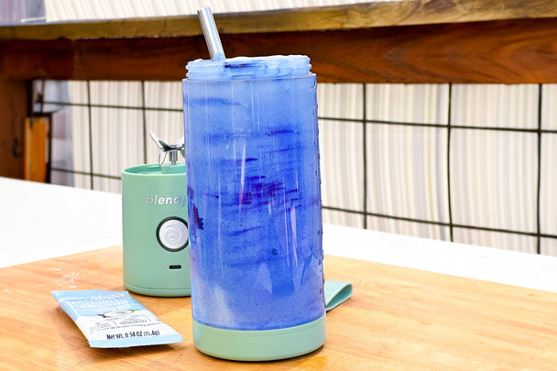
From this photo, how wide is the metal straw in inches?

0.3 in

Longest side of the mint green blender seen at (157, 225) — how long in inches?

4.3 in

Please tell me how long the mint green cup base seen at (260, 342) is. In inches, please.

3.0 in

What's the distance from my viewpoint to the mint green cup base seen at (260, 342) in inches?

26.6 in

